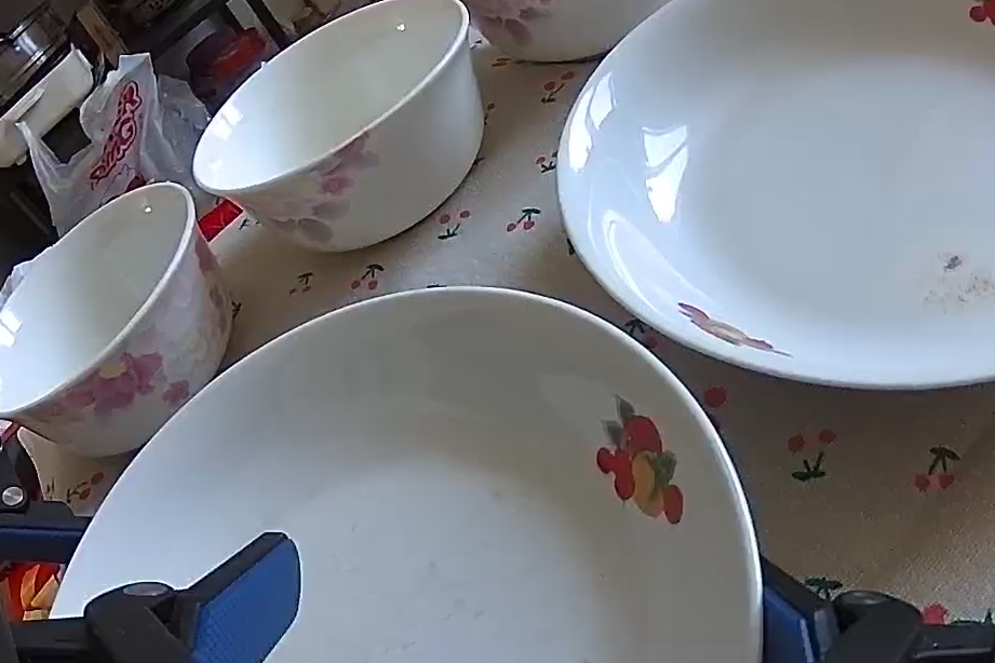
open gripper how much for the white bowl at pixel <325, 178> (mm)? 86 mm
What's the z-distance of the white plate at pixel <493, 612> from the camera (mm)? 170 mm
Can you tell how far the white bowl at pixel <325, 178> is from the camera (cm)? 23.2 cm
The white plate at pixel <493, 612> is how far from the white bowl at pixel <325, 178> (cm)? 13.6 cm
